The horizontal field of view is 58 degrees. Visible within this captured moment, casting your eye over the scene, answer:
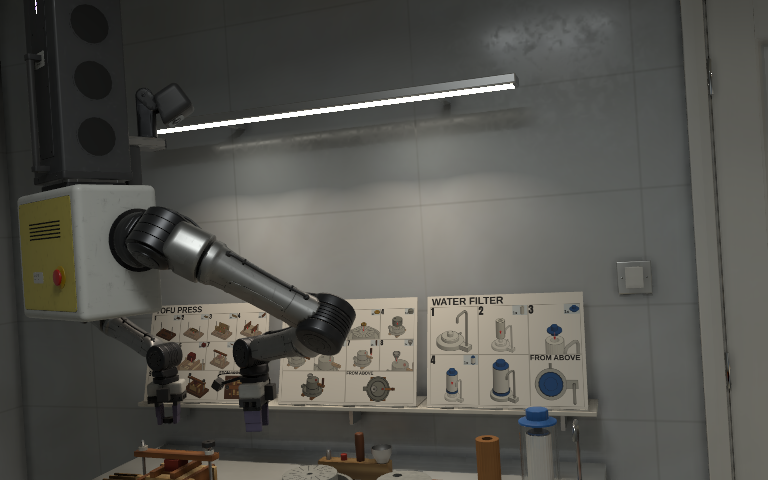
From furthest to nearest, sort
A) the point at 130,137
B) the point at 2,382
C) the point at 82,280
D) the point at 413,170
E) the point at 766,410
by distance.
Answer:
the point at 2,382, the point at 413,170, the point at 766,410, the point at 130,137, the point at 82,280

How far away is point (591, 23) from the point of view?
6.006 ft

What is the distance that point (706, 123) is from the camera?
5.681ft

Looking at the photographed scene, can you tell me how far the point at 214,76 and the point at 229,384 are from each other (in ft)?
3.18

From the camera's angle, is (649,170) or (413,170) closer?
(649,170)

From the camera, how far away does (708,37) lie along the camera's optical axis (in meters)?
1.74

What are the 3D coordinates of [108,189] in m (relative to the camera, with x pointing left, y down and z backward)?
(0.559, -0.102, -1.398)

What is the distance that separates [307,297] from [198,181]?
1013 millimetres

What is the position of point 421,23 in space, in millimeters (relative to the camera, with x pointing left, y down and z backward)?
(-108, -622, -1980)

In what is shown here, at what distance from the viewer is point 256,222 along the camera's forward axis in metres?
2.17

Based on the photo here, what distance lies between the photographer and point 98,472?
2386mm

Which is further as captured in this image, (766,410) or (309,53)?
(309,53)

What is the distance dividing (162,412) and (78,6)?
1.08 m

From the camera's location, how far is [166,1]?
2254 mm

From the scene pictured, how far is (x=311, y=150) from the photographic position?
6.889 feet

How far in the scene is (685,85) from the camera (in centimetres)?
174.6

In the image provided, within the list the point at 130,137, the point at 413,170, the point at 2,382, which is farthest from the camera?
the point at 2,382

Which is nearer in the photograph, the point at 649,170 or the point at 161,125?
the point at 649,170

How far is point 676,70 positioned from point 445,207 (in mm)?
698

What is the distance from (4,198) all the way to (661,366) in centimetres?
223.7

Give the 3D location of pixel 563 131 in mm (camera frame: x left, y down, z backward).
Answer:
(-484, -293, -1860)

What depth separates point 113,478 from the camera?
6.313 ft

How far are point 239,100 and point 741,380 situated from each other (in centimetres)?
163.0
